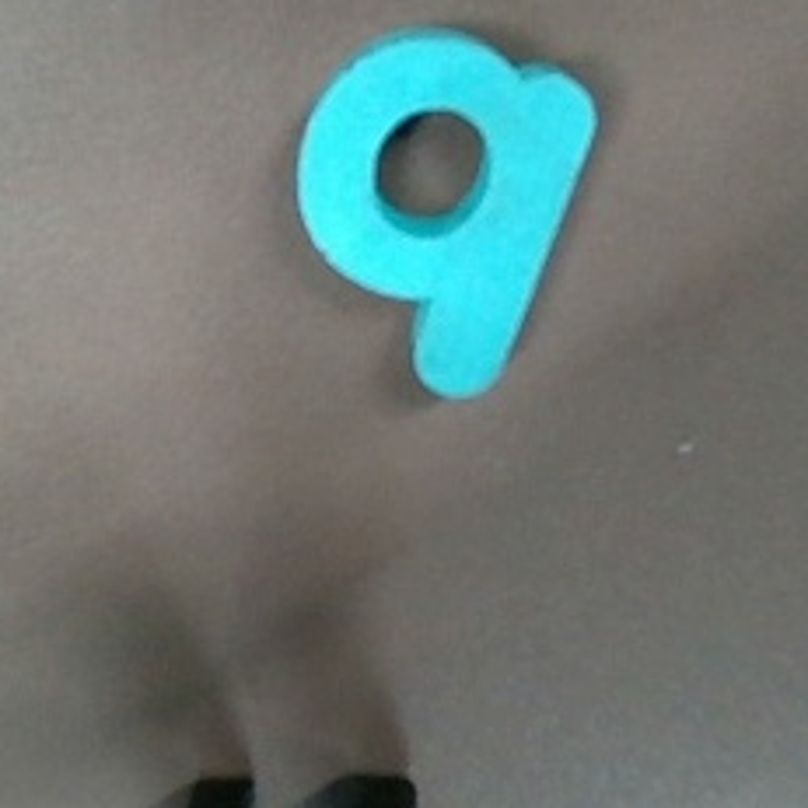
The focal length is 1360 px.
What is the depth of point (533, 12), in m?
0.12
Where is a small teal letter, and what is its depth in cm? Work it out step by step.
Position in the image: (470, 260)
Edges: (299, 158), (548, 251)
Apparent span = √((548 - 299)² + (251 - 158)²) = 266 px
True span ≈ 2.5 cm
Distance from the camera = focal length × true span / apparent span = 1360 × 2.5 / 266 = 12.8 cm
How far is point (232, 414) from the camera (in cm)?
13.8
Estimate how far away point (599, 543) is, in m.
0.15
